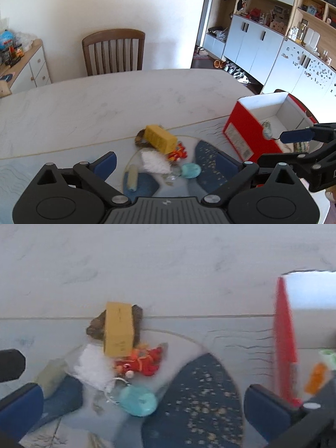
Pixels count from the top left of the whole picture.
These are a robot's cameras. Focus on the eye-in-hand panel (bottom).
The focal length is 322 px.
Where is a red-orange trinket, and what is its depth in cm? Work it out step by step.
Position in the image: (141, 361)
Edge pixels: (114, 365), (161, 359)
Size in pixels = sqrt((161 - 114)^2 + (365 - 359)^2) = 47 px
Physical size: about 5.3 cm
Depth = focal length * physical size / size in pixels = 322 * 5.3 / 47 = 36.3 cm
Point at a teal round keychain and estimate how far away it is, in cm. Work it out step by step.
Position in the image: (137, 401)
Edge pixels: (124, 410), (139, 385)
Size in pixels = sqrt((139 - 124)^2 + (410 - 385)^2) = 29 px
Physical size: about 3.0 cm
Depth = focal length * physical size / size in pixels = 322 * 3.0 / 29 = 33.3 cm
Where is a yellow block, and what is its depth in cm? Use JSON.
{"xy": [118, 334], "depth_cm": 34.4}
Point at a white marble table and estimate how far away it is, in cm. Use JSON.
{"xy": [174, 243], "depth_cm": 50.8}
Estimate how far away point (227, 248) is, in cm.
47.3
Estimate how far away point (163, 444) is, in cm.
29.7
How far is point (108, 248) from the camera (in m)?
0.54
